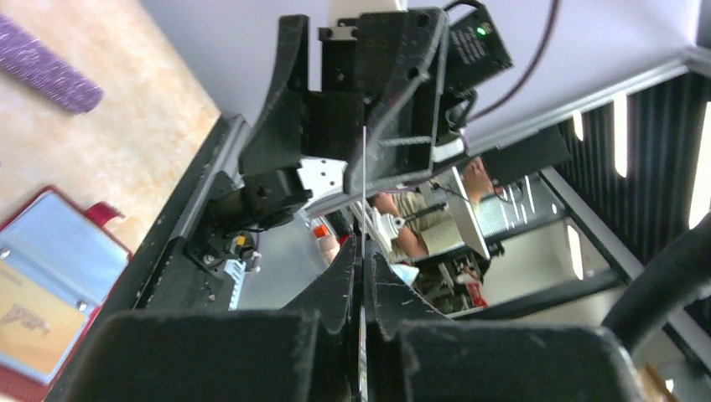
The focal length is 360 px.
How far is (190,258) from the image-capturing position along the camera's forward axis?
0.47 metres

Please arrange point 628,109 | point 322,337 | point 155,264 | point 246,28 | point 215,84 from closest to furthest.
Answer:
point 322,337 → point 155,264 → point 246,28 → point 215,84 → point 628,109

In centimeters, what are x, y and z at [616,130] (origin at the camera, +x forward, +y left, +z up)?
(295.1, -210.0, 58.4)

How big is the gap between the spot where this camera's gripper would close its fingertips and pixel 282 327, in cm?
11.7

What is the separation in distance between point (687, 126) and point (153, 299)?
296.0 centimetres

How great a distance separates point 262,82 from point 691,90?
101.05 inches

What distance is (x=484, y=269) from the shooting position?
5.38 m

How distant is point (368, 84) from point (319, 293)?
0.19 m

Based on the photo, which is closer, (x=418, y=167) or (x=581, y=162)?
(x=418, y=167)

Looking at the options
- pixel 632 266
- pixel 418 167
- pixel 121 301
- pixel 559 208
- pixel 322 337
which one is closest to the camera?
pixel 322 337

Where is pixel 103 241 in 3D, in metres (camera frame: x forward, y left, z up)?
(0.357, 0.257, -0.040)

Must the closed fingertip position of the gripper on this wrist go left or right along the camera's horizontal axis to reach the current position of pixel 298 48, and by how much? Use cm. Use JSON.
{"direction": "left", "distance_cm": 4.3}

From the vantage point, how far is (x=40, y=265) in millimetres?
297

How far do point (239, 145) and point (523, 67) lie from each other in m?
0.61

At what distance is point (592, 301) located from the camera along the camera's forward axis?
3.92 metres

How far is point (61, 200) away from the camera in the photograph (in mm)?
337

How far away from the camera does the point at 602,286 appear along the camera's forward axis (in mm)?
3891

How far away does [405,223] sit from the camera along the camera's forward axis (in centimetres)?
155.9

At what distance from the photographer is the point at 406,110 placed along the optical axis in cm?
22.7

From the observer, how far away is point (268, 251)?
67.5cm

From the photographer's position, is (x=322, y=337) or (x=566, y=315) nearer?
(x=322, y=337)

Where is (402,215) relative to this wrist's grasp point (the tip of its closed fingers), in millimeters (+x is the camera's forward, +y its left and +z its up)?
(1412, -174, -43)

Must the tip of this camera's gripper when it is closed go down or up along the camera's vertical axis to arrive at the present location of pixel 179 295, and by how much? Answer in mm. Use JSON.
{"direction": "down", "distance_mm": 94}

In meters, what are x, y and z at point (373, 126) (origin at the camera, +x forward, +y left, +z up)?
(0.196, -0.006, 0.040)

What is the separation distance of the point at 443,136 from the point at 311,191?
21.0cm

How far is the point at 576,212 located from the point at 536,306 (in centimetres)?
126.1

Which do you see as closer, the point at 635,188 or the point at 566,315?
the point at 635,188
